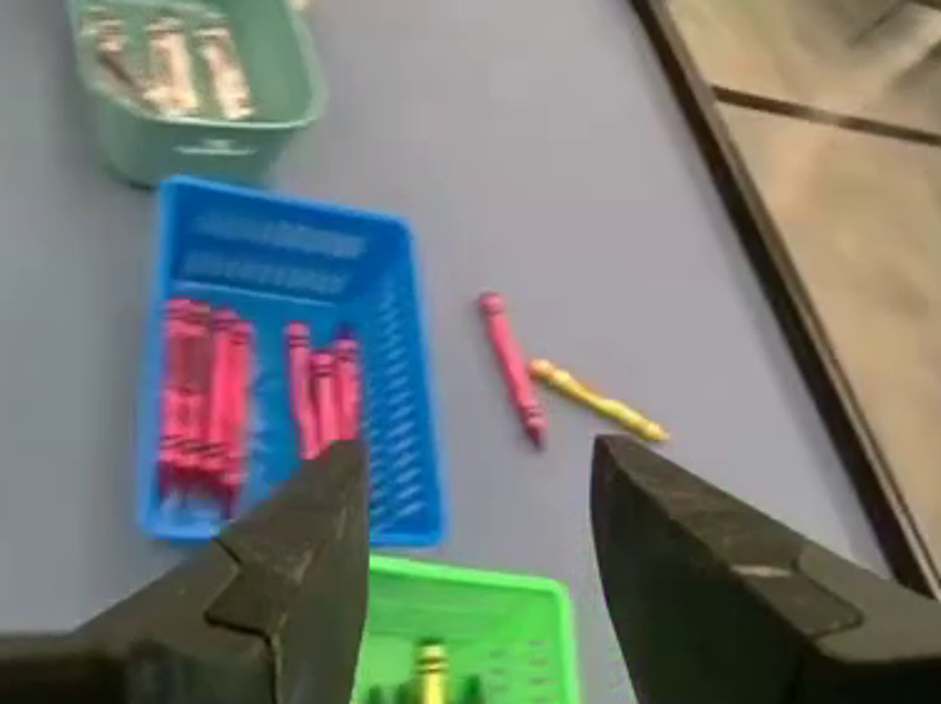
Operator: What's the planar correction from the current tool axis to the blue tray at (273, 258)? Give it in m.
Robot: 0.072m to the left and 0.038m down
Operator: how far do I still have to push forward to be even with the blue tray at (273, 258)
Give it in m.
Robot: 0.268m
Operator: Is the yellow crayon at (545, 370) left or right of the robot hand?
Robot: right
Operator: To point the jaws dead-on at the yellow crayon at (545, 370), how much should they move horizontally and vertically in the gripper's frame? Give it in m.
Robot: 0.063m to the right and 0.108m down
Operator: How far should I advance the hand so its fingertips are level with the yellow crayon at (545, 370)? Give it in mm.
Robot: 303mm
